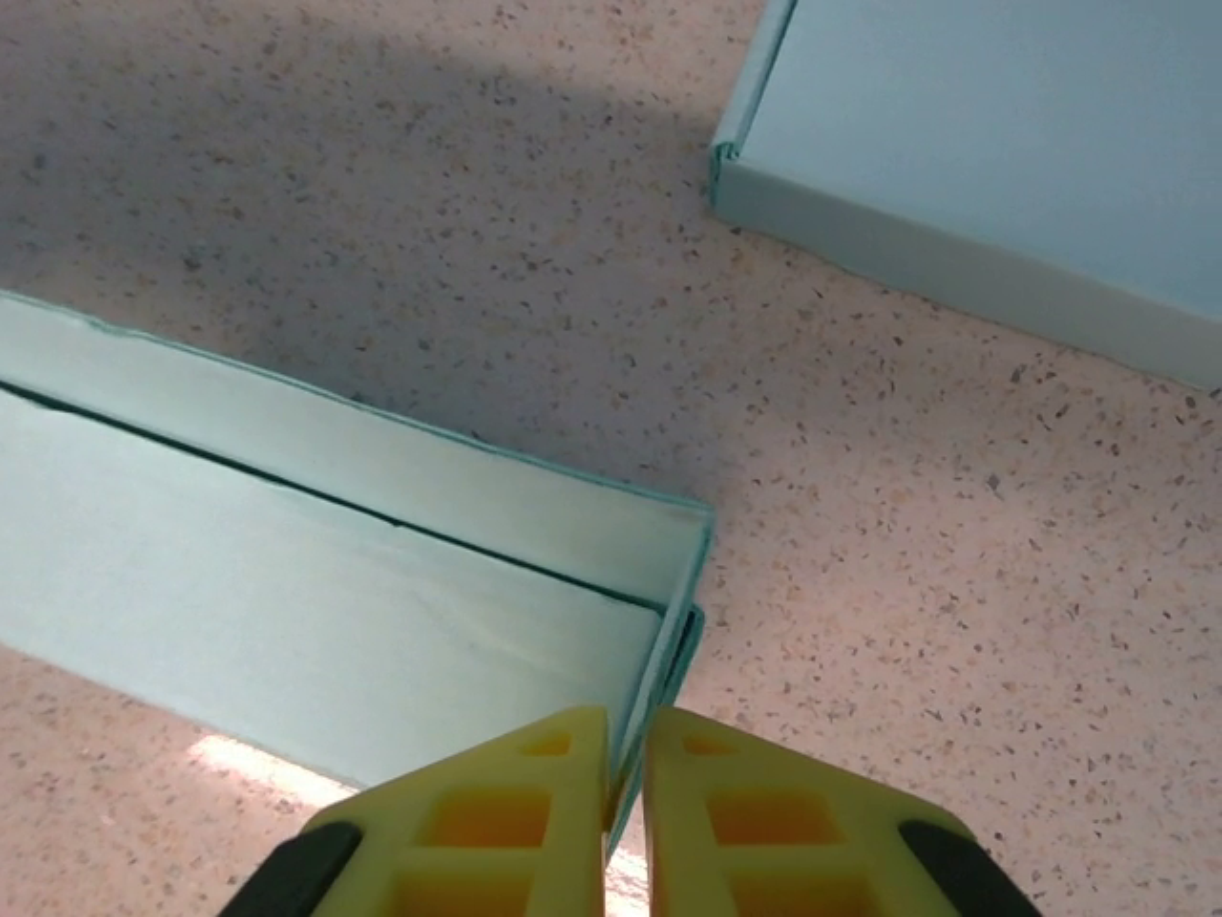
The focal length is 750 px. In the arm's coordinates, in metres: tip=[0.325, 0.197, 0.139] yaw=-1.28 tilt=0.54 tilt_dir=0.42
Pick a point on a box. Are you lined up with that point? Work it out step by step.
Box: pixel (363, 591)
Going straight down, the gripper lands at: (656, 615)
Error right in the image ≈ -0.039 m
Error up in the image ≈ 0.018 m
Image right, in the arm's axes = (cos(yaw), sin(yaw)) = (cos(-1.28), sin(-1.28)) = (0.287, -0.958)
Image up, in the arm's axes = (-sin(yaw), cos(yaw)) = (0.958, 0.287)
Move = error right × image right + error up × image up = -0.039 × (0.287, -0.958) + 0.018 × (0.958, 0.287) = (0.006, 0.043) m
New position = tip + move = (0.325, 0.197) + (0.006, 0.043) = (0.331, 0.240) m
Length of the move = √(0.006² + 0.043²) = 0.043 m
Lined up (within 0.02 m)? 0.043 ≥ 0.02, so no
